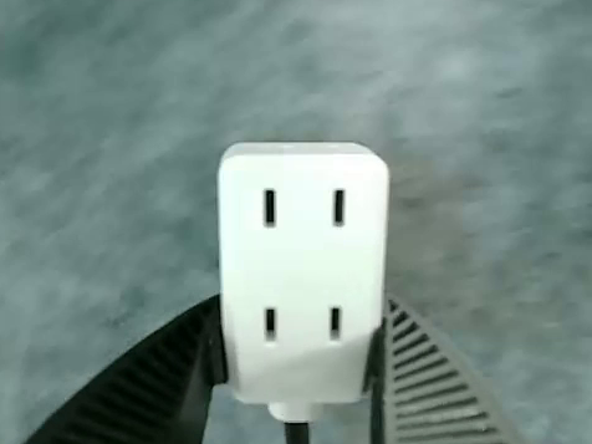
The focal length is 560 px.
In camera coordinates, pixel (82, 238) has a depth of 12 cm.
Pixel (561, 222) appears at a camera distance of 12 cm.
Between the held socket at (301, 243) and pixel (531, 368), the one closer to the camera is the held socket at (301, 243).
Pixel (412, 280) sits 12 cm from the camera.
The range from the camera to pixel (92, 6) is 10 cm.
